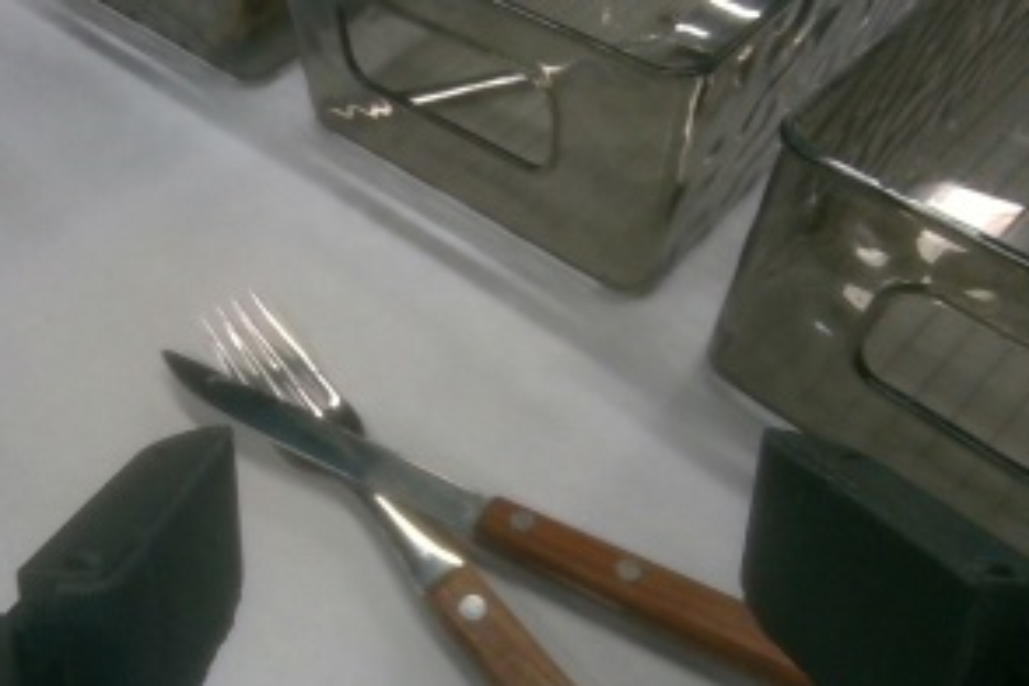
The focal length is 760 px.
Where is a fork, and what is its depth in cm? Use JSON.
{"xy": [267, 358], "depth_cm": 23.2}
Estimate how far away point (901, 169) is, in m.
0.247
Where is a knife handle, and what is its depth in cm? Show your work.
Position in the image: (698, 614)
Edges: (647, 621), (672, 570)
Size in pixels = sqrt((672 - 647)**2 + (621 - 570)**2) = 57 px
Actual size ~ 1.3 cm
Depth = focal length * actual size / size in pixels = 760 * 1.3 / 57 = 17.3 cm
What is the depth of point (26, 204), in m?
0.280
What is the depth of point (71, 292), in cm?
25.4
